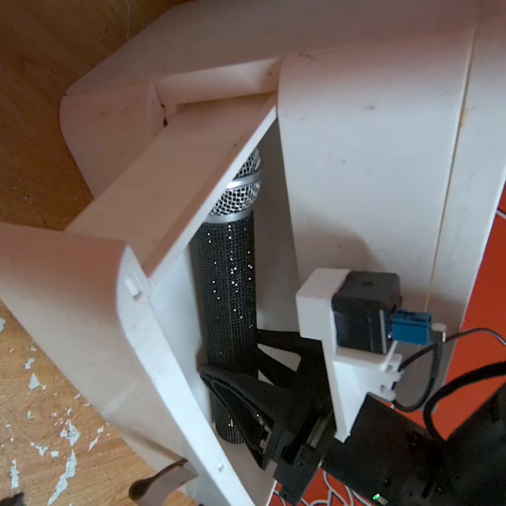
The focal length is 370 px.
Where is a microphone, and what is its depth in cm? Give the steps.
Location: (221, 244)
Opposite edges: (195, 261), (253, 262)
Span in pixels = √((253 − 195)² + (262 − 261)²) = 58 px
Physical span ≈ 3.9 cm
Distance from the camera = focal length × physical span ÷ span in pixels = 370 × 3.9 ÷ 58 = 24.9 cm
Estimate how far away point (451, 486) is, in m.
0.202
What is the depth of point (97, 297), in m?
0.114
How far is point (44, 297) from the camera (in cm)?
13.0
